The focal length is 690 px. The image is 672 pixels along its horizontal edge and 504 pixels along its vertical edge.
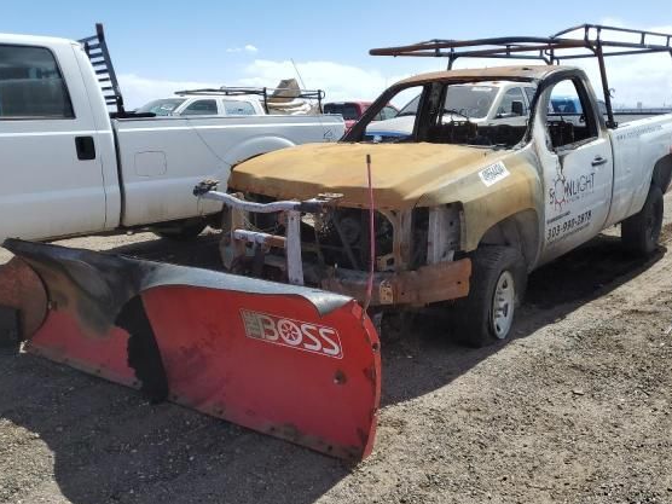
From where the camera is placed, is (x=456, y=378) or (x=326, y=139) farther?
(x=326, y=139)

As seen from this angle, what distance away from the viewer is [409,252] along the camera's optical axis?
4149 mm

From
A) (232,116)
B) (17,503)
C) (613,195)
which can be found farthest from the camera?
(232,116)

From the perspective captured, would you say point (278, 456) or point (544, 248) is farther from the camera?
point (544, 248)

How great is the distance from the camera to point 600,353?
4.54 m

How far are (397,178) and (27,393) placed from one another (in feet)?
8.30

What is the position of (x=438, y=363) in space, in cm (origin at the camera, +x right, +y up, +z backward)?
(65, -71, -443)

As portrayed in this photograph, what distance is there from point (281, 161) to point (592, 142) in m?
2.64

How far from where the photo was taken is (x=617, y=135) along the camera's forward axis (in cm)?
609

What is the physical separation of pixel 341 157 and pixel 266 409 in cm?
196

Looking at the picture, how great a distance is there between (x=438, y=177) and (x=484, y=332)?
109cm

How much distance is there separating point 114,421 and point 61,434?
0.27 metres

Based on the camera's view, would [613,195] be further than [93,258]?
Yes

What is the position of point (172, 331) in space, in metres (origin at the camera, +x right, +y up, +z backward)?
(-0.92, -0.45, -3.92)

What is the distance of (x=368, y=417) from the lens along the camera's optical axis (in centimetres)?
319

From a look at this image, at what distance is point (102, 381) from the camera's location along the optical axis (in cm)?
428

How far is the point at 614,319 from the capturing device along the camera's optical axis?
519 cm

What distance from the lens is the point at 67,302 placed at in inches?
176

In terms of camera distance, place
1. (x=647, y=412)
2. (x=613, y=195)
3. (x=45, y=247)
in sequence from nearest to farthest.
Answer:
(x=647, y=412)
(x=45, y=247)
(x=613, y=195)

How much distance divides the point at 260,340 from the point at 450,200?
4.53ft

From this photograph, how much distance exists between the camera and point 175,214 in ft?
22.1

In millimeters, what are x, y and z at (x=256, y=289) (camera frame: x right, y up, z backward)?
(-374, -177, -3287)

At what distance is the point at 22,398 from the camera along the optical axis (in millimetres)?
4044
